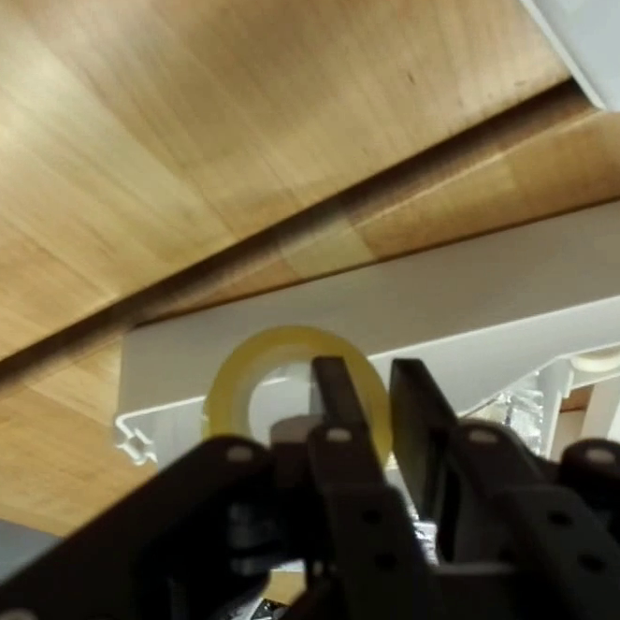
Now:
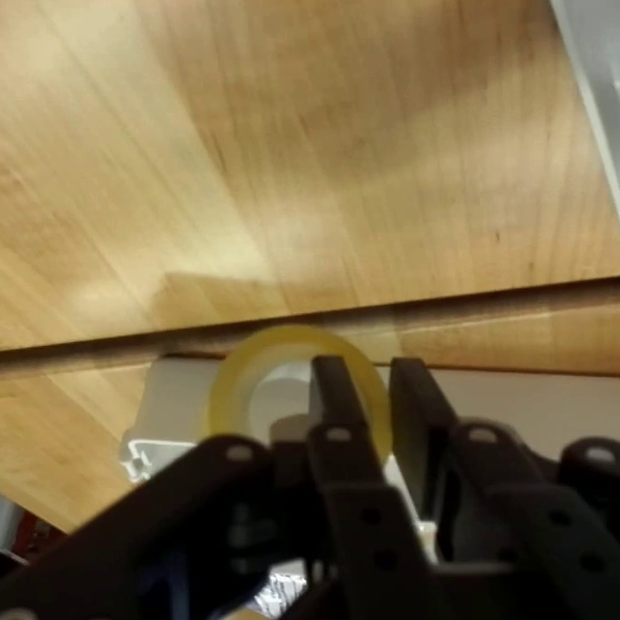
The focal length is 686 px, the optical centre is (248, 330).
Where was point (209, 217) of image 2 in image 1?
[109, 153]
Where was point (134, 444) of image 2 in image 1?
[121, 421]
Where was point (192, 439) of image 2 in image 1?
[177, 398]
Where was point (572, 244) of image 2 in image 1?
[492, 60]
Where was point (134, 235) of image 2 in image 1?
[43, 198]
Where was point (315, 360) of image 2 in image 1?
on the gripper
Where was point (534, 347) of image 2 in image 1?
[500, 197]
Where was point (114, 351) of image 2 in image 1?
[84, 340]
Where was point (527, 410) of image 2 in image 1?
[514, 266]
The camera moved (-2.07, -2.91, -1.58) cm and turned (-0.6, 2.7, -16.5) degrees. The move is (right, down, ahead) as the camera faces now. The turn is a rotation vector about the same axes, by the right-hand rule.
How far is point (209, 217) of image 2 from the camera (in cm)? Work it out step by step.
Match in image 1: (109, 153)
Lens distortion: small
With the camera's turn undone = (109, 153) rotated by (0.6, -2.7, 16.5) degrees = (133, 107)
Parallax in y = 107 - 217 = -110 px
Pixels from centre = 107 - 330 = -223 px
Depth = (focal length × move down - pixels from centre × move ahead) / parallax = (686 × (-2.91) - (-223) × (-1.58)) / (-110) = (-1996.26 - 352.34) / (-110) = -2348.6 / (-110) = 21.4 cm
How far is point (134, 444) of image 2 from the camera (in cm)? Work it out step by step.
Match in image 1: (121, 421)
Lens distortion: small
With the camera's turn undone = (121, 421) rotated by (0.6, -2.7, 16.5) degrees = (68, 370)
Parallax in y = 370 - 444 = -74 px
Pixels from centre = 370 - 330 = 40 px
Depth = (focal length × move down - pixels from centre × move ahead) / parallax = (686 × (-2.91) - 40 × (-1.58)) / (-74) = (-1996.26 - (-63.2)) / (-74) = -1933.06 / (-74) = 26.1 cm
